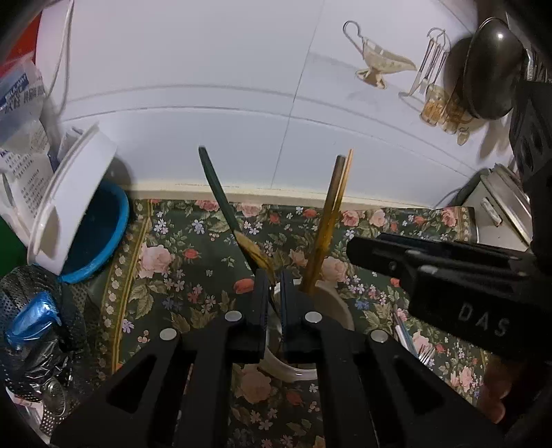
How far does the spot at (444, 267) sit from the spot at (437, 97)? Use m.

about 0.351 m

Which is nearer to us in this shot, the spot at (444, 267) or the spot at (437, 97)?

the spot at (444, 267)

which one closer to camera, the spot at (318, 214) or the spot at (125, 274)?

the spot at (125, 274)

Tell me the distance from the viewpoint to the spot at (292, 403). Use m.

about 0.172 m

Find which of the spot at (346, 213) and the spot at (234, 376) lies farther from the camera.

the spot at (346, 213)

